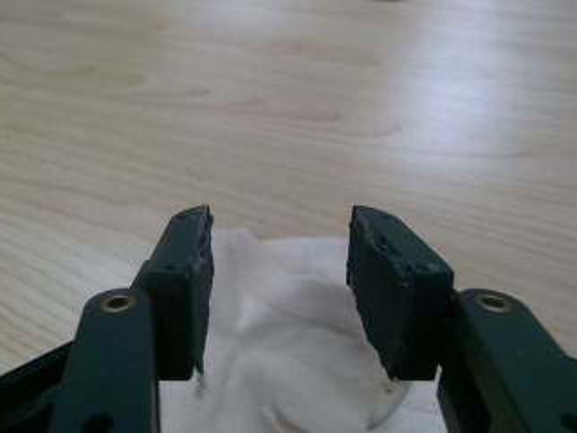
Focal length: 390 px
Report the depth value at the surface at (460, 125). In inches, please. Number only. 8.5
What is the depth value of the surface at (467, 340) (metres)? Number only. 0.067
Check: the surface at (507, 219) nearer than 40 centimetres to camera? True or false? True
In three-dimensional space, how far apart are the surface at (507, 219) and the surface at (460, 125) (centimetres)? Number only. 6.0
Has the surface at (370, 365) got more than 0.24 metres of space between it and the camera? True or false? False
